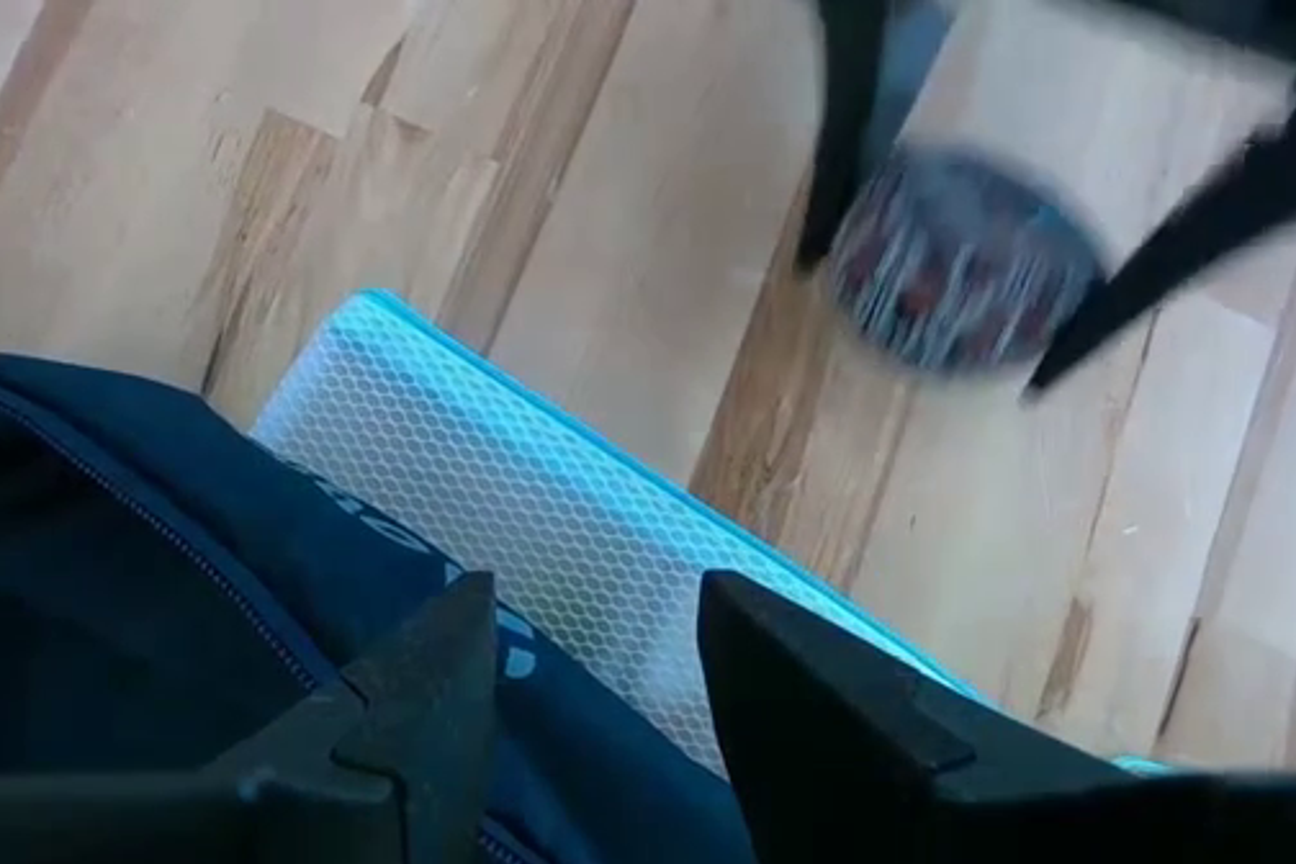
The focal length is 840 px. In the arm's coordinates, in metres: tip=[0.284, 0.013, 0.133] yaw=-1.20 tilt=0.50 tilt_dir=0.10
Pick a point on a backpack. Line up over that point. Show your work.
Backpack: pixel (14, 592)
Spot straight below the gripper: (500, 596)
Error right in the picture ≈ -0.128 m
Error up in the picture ≈ 0.000 m
Picture right, in the arm's axes = (cos(yaw), sin(yaw)) = (cos(-1.20), sin(-1.20)) = (0.362, -0.932)
Picture up, in the arm's axes = (-sin(yaw), cos(yaw)) = (0.932, 0.362)
Move = error right × picture right + error up × picture up = -0.128 × (0.362, -0.932) + 0.000 × (0.932, 0.362) = (-0.046, 0.119) m
Target = tip + move = (0.284, 0.013) + (-0.046, 0.119) = (0.238, 0.132) m
Distance to move = √((-0.046)² + 0.119²) = 0.128 m
Already lined up (within 0.02 m)? 0.128 ≥ 0.02, so no
